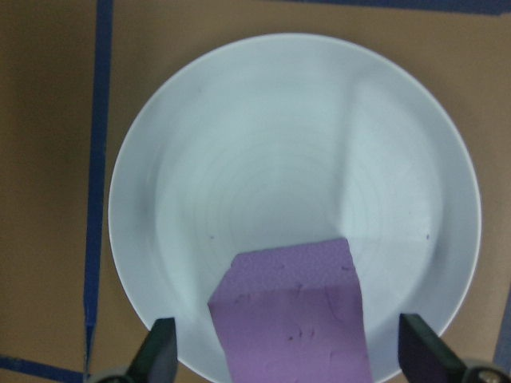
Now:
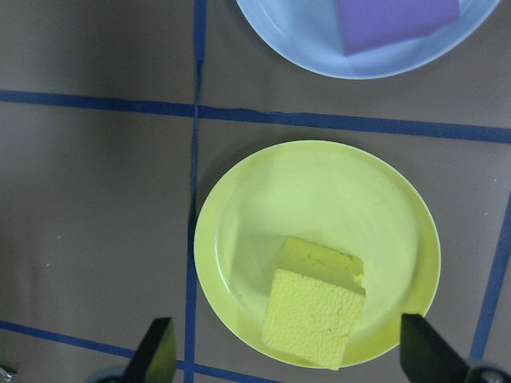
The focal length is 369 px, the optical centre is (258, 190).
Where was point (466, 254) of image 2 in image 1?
out of view
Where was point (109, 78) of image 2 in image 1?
out of view
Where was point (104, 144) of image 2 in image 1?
out of view
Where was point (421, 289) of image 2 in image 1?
out of view
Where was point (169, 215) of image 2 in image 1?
out of view
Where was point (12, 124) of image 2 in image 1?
out of view
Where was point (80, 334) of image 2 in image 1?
out of view
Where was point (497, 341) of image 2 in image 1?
out of view
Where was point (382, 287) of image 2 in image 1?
out of view
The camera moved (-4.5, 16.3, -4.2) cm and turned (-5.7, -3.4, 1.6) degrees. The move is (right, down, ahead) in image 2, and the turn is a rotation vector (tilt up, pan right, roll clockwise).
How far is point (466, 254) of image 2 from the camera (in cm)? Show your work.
Match in image 1: out of view, so can't triangulate
Estimated depth: about 29.1 cm
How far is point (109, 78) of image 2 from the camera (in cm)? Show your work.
Match in image 1: out of view, so can't triangulate
Estimated depth: about 31.2 cm
